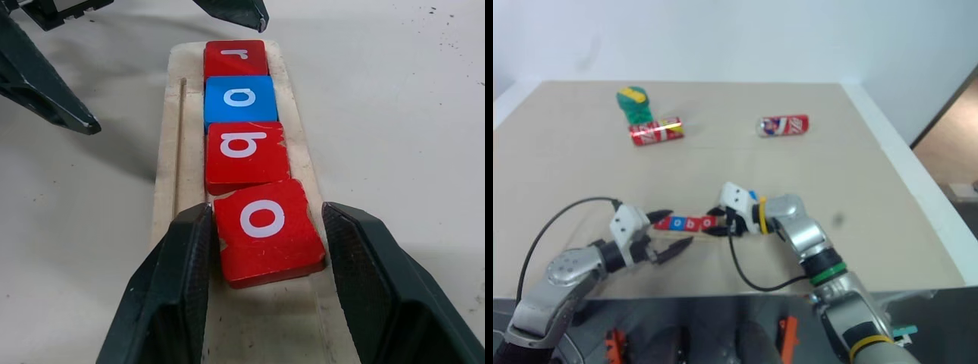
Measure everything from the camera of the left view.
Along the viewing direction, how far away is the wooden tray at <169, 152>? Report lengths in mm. 121 mm
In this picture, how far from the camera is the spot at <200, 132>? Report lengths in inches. 5.0 in
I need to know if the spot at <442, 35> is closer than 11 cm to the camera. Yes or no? No
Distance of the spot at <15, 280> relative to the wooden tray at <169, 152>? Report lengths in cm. 6.8 cm
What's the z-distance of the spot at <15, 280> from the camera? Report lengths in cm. 9.7 cm
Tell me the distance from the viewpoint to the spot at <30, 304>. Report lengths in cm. 9.3 cm
